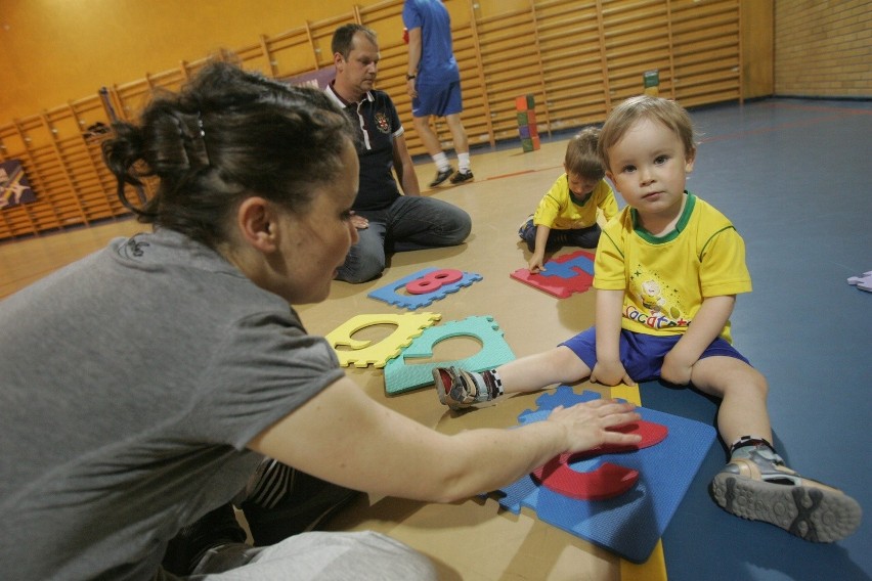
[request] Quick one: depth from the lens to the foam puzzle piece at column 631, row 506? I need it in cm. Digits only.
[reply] 78.2
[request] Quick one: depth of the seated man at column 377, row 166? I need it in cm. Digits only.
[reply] 208.2
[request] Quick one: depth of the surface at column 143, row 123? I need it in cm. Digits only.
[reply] 61.2
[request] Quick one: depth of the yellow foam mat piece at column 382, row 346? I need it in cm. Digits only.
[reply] 134.2
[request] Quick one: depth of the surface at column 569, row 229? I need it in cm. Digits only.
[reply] 183.1
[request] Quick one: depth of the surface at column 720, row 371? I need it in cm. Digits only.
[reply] 92.1
